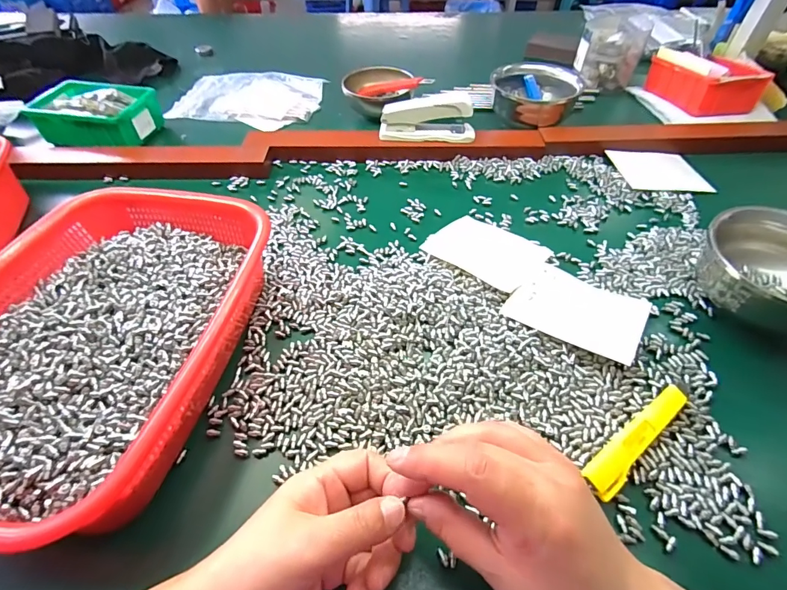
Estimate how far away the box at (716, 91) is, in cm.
61.4
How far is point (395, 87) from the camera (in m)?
0.601
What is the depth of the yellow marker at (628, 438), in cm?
29.3
